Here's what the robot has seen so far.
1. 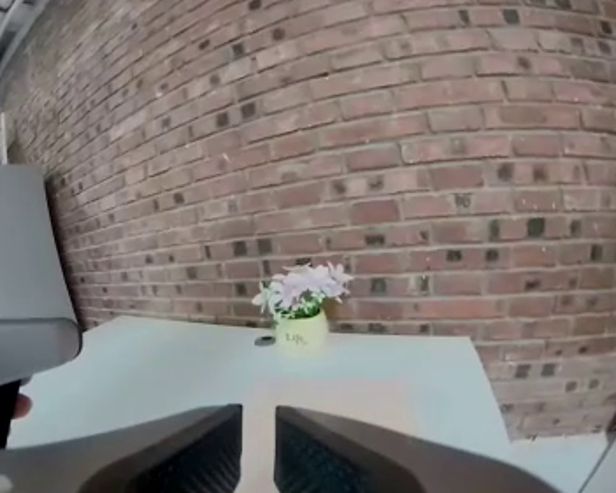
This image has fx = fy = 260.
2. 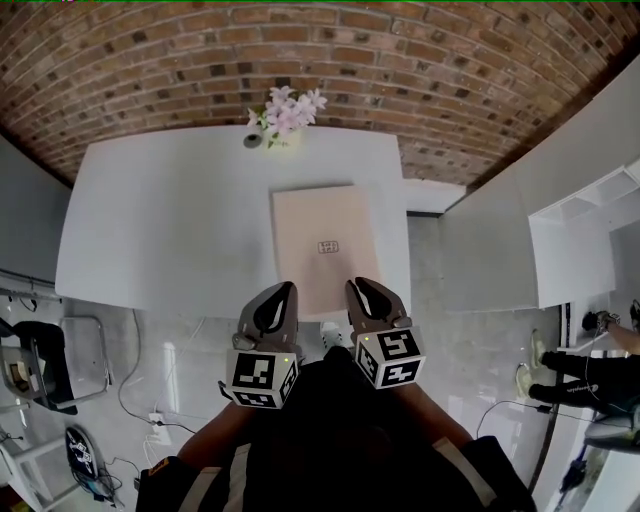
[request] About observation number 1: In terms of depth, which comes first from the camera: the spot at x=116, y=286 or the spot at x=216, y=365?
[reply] The spot at x=216, y=365
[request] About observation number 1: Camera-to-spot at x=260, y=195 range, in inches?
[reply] 25.7 in
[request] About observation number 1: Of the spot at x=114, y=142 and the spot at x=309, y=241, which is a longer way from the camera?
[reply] The spot at x=114, y=142
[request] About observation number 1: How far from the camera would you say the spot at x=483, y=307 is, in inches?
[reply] 21.9 in
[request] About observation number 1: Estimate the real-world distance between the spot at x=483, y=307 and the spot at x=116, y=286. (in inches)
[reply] 47.5 in
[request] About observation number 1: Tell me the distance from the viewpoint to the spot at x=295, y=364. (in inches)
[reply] 20.3 in
